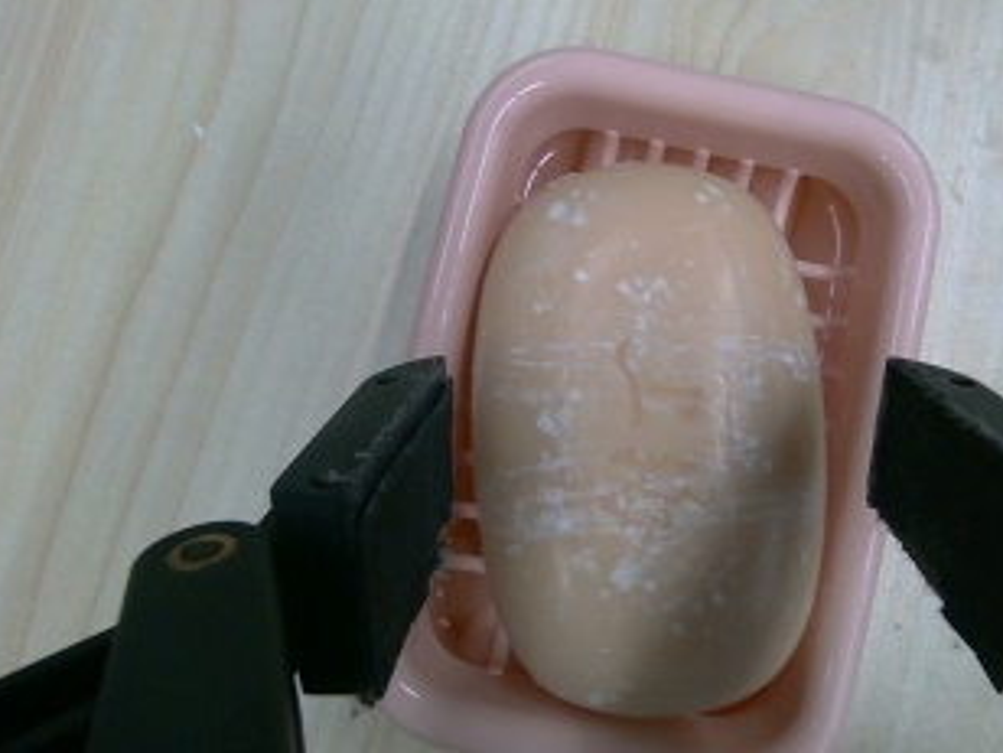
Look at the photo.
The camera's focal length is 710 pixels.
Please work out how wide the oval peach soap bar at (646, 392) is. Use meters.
Roughly 0.055 m.

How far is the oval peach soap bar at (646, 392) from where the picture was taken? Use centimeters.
Roughly 10.7 cm.

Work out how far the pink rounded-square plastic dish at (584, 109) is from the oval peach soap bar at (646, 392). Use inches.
Roughly 2.2 in.

